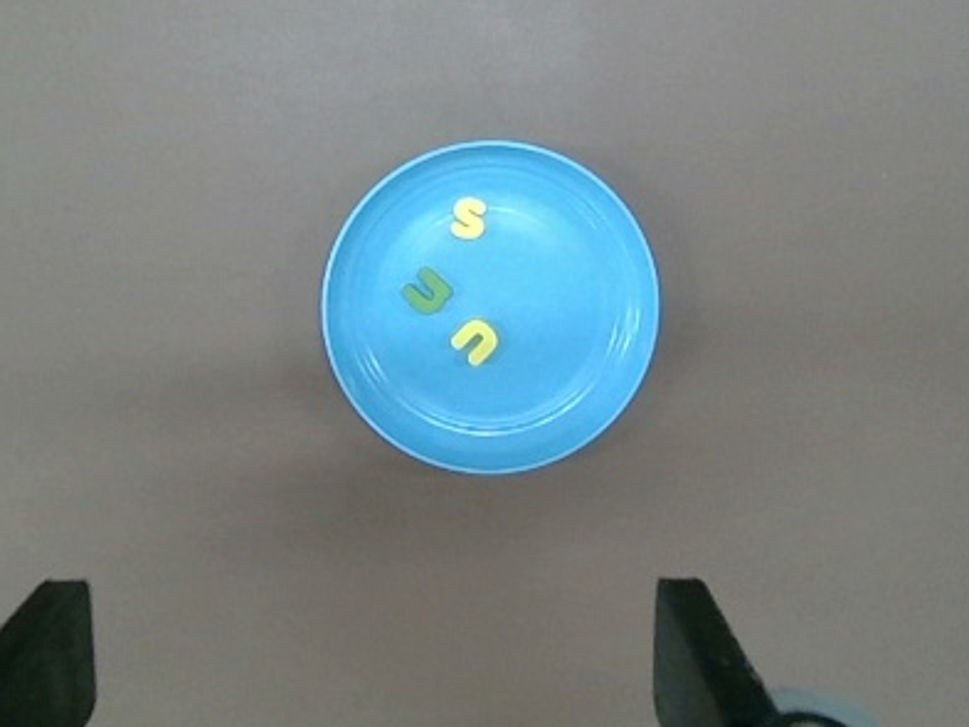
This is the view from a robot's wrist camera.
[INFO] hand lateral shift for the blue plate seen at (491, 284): 0.043 m to the right
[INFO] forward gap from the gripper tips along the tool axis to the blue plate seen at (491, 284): 0.414 m
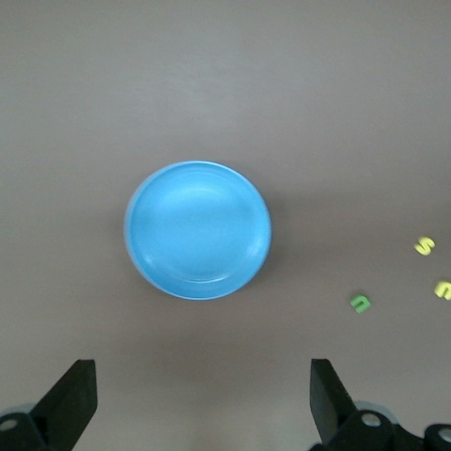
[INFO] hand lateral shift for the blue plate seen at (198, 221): 0.031 m to the left
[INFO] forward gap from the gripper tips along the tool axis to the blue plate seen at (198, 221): 0.358 m
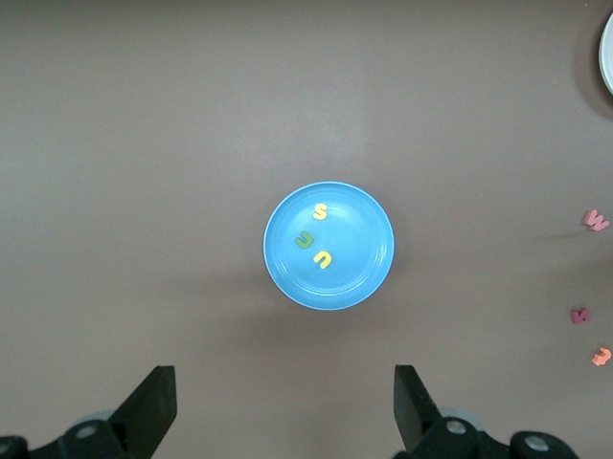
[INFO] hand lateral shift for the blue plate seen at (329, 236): 0.040 m to the right
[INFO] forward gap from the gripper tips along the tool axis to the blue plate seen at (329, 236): 0.418 m
